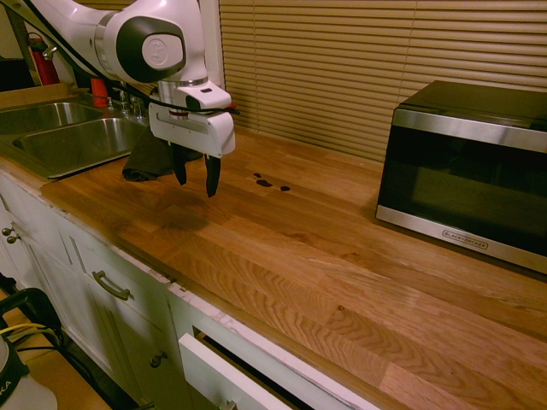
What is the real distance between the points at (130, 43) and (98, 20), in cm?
6.9
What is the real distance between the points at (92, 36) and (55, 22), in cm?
5.5
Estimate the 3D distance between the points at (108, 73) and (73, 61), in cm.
7.0
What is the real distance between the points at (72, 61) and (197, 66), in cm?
18.3
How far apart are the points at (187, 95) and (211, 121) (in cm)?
5.6
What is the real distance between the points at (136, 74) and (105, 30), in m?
0.064
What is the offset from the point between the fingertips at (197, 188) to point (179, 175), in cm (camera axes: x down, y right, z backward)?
-2.6, -3.9, -0.3
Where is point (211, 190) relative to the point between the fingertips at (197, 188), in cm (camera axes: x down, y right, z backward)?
0.7, 3.5, 3.6
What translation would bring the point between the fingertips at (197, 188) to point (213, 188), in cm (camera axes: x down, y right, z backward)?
0.2, 3.8, 3.6
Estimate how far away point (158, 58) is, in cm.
47.0
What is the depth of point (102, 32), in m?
0.451
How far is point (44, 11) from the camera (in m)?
0.446
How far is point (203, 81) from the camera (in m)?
0.568
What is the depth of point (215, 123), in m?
0.550
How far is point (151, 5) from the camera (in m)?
0.470
